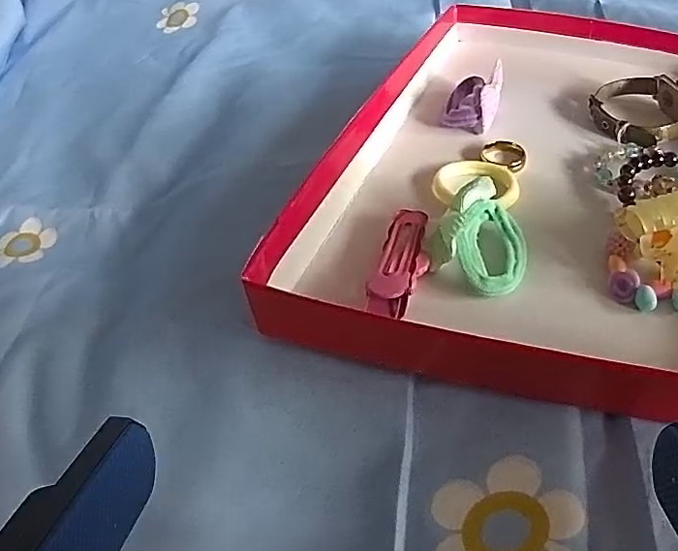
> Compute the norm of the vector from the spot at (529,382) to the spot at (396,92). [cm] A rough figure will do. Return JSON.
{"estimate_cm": 19}
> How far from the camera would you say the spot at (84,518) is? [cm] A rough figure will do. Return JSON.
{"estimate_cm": 9}
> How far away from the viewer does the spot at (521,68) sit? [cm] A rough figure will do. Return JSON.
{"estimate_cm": 35}
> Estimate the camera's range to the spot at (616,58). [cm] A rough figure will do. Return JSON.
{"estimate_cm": 35}
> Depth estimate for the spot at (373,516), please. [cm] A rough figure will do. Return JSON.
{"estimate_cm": 17}
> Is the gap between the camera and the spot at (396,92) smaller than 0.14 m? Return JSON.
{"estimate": false}
